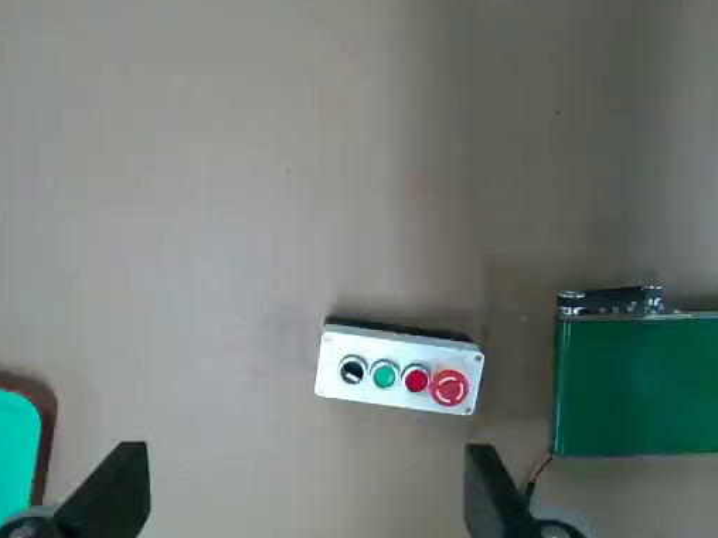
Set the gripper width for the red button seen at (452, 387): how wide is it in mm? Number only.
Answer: 38
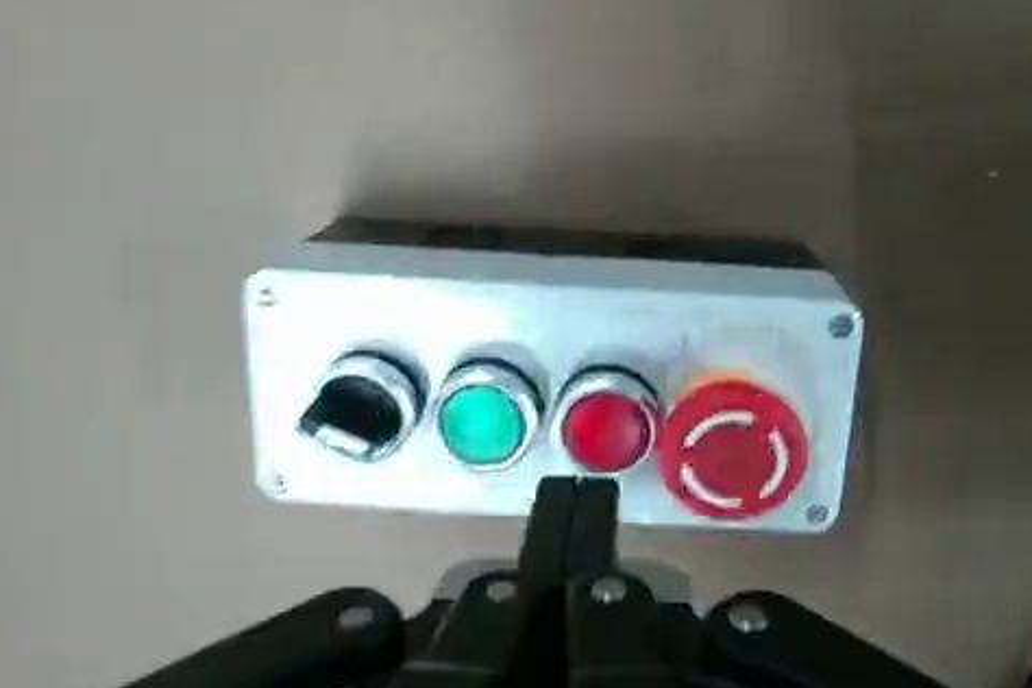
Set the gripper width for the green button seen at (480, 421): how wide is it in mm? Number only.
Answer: 21
